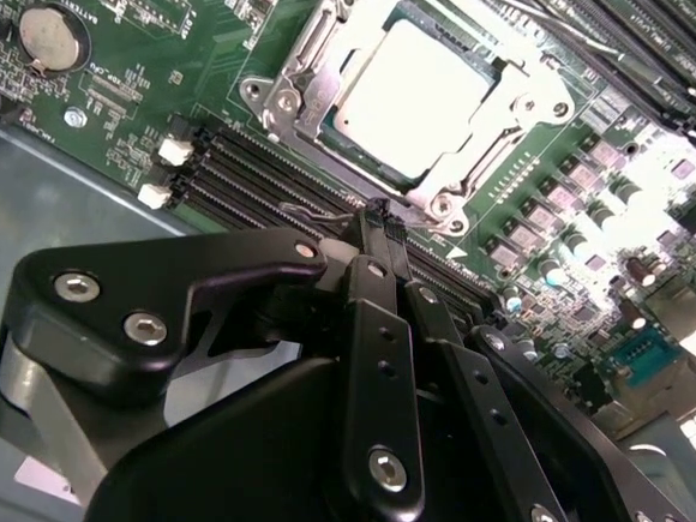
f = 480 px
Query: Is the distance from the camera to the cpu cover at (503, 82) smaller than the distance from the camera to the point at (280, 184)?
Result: Yes.
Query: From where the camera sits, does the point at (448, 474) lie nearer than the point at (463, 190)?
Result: Yes.
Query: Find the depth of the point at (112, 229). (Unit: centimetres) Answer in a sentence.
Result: The range from the camera to the point at (112, 229) is 19.0 cm.
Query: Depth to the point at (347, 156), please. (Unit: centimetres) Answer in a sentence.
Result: The camera sees the point at (347, 156) at a depth of 17.9 cm.
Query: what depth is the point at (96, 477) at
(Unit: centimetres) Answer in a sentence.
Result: Measured from the camera, the point at (96, 477) is 6.1 cm away.
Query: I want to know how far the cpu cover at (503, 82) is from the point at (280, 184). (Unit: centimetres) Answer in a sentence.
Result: distance from the cpu cover at (503, 82) to the point at (280, 184) is roughly 8.8 cm
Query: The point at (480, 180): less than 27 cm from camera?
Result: Yes.
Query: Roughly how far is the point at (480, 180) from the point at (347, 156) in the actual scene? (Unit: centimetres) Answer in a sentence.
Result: The vector from the point at (480, 180) to the point at (347, 156) has a length of 5.0 cm.
